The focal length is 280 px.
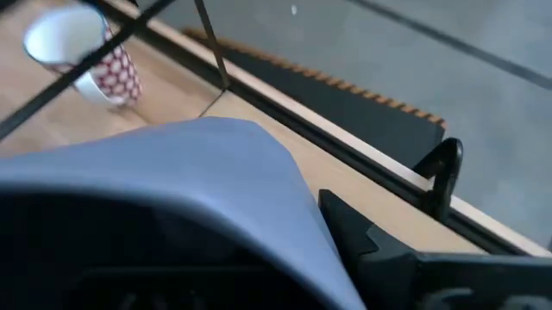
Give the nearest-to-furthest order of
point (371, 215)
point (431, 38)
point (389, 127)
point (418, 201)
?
point (371, 215) → point (418, 201) → point (389, 127) → point (431, 38)

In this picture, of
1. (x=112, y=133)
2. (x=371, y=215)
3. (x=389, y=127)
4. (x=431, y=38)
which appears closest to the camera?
(x=371, y=215)

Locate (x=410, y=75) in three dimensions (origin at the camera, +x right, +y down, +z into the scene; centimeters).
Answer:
(67.0, -41.6, 143.0)

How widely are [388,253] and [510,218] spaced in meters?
1.415

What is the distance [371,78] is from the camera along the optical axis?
56.33 inches

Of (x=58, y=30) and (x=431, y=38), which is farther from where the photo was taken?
(x=431, y=38)

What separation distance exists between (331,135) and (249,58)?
4.194 ft

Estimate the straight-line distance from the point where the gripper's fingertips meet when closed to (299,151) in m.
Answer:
0.194

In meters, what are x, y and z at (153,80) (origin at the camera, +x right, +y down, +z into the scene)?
(-0.183, -0.109, 0.402)

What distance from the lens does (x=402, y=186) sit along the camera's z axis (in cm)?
30.5

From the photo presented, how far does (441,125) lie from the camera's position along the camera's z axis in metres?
1.295

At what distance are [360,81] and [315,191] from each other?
1.276m

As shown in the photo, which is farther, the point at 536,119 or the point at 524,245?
the point at 536,119

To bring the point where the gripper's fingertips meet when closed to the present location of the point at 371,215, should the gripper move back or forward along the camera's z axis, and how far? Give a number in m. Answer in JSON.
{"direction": "forward", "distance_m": 0.160}

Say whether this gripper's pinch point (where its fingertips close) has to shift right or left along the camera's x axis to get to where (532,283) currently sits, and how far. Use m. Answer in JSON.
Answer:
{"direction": "right", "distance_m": 0.022}

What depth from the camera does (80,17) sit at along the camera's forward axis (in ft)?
1.009

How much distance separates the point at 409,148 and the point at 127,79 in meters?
1.182

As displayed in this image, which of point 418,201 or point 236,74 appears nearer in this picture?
point 418,201

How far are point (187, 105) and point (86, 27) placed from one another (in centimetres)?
13.7

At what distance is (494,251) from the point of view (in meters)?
0.276

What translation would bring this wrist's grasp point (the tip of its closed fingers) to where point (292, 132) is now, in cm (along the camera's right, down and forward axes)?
(0.3, -4.5, 20.4)

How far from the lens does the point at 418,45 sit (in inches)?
59.48

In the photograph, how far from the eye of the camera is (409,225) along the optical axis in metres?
0.265

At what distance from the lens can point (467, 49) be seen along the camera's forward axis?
148.6 centimetres

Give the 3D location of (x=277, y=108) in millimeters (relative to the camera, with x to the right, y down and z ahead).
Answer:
(-4, -58, 346)

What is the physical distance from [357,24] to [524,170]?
1.095 m

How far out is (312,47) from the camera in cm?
153.7
